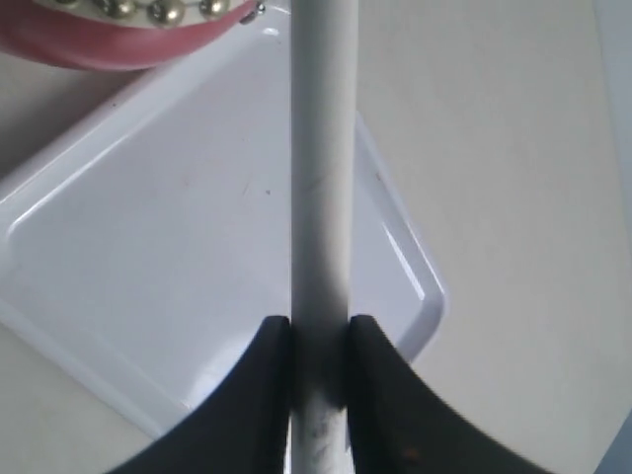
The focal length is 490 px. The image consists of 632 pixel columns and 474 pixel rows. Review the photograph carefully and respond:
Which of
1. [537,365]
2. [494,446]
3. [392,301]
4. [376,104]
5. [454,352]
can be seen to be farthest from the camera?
[537,365]

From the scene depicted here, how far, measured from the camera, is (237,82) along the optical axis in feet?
0.820

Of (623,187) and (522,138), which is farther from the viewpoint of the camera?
(623,187)

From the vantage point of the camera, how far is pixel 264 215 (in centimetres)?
27.3

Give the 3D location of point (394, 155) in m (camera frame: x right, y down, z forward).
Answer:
(0.054, -0.040, 0.326)

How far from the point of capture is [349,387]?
0.105 meters

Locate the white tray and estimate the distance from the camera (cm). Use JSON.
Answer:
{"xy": [169, 248], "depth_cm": 24.4}

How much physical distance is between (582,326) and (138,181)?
1.679 ft

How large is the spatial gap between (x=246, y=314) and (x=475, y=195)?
21.2 centimetres

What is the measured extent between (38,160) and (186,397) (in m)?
0.143

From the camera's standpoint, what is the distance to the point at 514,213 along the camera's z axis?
425 millimetres

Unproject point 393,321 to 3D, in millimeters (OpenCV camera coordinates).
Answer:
(57, 77, 353)

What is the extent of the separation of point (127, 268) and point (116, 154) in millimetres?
54

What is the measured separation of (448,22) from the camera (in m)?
0.334

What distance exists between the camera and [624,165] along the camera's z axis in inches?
19.34

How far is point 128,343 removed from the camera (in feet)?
0.792

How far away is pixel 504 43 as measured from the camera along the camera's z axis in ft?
1.223

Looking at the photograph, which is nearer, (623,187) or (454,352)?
(454,352)
